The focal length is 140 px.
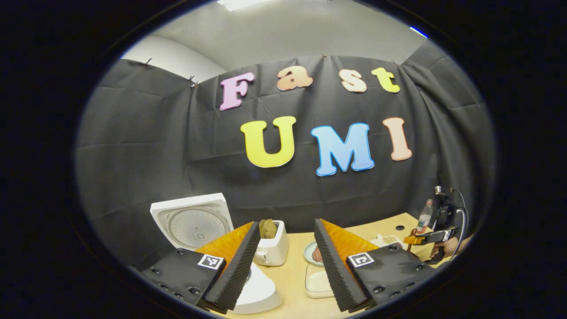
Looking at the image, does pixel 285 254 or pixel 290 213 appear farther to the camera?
pixel 290 213

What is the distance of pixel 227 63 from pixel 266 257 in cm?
316.4

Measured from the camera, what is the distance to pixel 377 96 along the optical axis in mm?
740

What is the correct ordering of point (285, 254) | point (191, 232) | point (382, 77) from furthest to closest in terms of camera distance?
point (382, 77)
point (285, 254)
point (191, 232)

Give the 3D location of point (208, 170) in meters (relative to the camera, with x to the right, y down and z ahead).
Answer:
(-0.540, 0.080, 0.920)

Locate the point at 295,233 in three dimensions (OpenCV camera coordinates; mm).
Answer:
(80, 564, 854)

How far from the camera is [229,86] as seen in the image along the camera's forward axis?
95.1cm

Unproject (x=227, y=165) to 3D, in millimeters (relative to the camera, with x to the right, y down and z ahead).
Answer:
(-382, 31, 909)

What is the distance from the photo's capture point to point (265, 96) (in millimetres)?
905

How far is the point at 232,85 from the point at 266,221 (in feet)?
3.703

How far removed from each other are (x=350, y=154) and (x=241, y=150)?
2.287 feet

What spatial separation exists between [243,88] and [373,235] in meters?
1.438

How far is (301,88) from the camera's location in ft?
2.800

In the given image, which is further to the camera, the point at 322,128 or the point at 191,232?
the point at 322,128

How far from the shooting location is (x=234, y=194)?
35.34 inches

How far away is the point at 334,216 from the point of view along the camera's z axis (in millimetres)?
816

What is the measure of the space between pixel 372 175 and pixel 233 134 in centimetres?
97.6

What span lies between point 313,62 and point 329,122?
588 mm

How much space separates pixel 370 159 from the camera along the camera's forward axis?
2.527ft

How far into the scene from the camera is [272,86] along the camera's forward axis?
898mm

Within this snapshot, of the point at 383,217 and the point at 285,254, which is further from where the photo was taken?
the point at 383,217

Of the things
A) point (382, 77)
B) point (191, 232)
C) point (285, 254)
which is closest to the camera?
point (191, 232)

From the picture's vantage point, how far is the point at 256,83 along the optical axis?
36.18 inches
